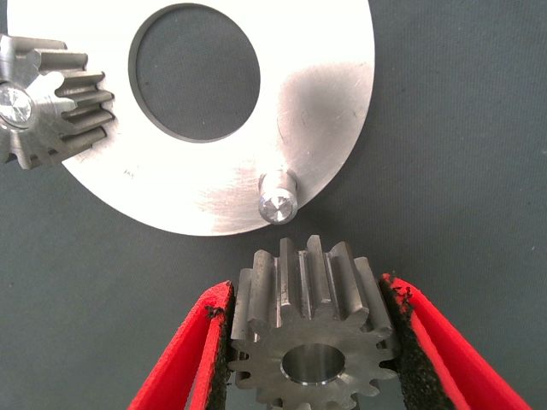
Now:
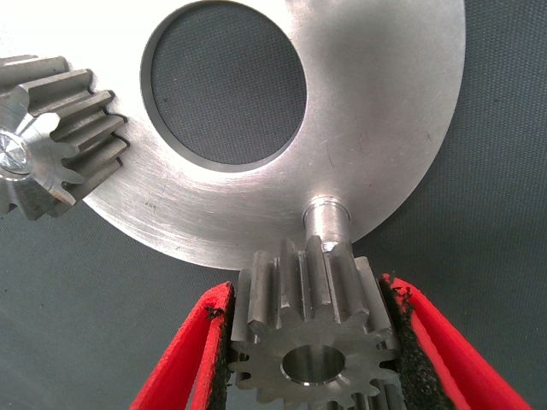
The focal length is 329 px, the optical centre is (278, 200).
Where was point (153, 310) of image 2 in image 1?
[123, 284]
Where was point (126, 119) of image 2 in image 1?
[113, 95]
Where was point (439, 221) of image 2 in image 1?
[371, 191]
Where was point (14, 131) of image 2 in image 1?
[23, 89]
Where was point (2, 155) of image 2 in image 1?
[10, 108]
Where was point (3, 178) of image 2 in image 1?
[8, 129]
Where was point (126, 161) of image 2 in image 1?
[110, 131]
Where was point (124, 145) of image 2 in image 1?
[109, 117]
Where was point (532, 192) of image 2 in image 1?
[439, 165]
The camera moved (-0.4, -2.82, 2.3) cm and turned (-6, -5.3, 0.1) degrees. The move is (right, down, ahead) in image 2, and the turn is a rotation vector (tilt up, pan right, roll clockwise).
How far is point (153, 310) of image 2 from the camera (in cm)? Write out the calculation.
In image 1: (123, 284)
Lens distortion: small
With the camera's turn undone = (123, 284) rotated by (6, 5.3, -0.1) degrees = (162, 246)
Shift in y = 246 - 310 = -64 px
Pixels from centre = 246 - 200 = 46 px
Depth = (focal length * move down - pixels from centre * move ahead) / shift = (329 * (-2.82) - 46 * 2.3) / (-64) = (-927.78 - 105.8) / (-64) = -1033.58 / (-64) = 16.1 cm
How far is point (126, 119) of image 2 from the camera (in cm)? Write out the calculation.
In image 1: (113, 95)
Lens distortion: small
With the camera's turn undone = (113, 95) rotated by (6, 5.3, -0.1) degrees = (144, 61)
Shift in y = 61 - 119 = -58 px
Pixels from centre = 61 - 200 = -139 px
Depth = (focal length * move down - pixels from centre * move ahead) / shift = (329 * (-2.82) - (-139) * 2.3) / (-58) = (-927.78 - (-319.7)) / (-58) = -608.08 / (-58) = 10.5 cm
